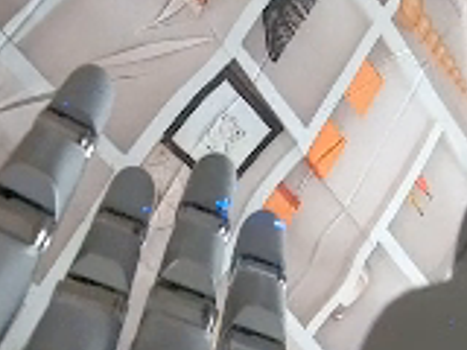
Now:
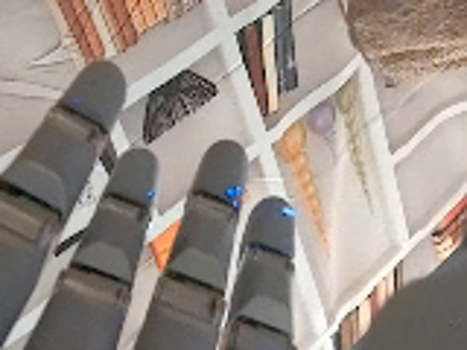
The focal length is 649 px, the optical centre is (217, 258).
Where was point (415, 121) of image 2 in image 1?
out of view
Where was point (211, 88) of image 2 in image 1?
out of view
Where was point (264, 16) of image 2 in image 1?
out of view
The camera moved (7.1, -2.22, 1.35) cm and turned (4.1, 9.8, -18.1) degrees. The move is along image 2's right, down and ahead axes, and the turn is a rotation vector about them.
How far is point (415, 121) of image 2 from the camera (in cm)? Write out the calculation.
In image 1: out of view, so can't triangulate
Estimated depth ≈ 100.9 cm
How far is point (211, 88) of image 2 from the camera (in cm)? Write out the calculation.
In image 1: out of view, so can't triangulate
Estimated depth ≈ 76.9 cm
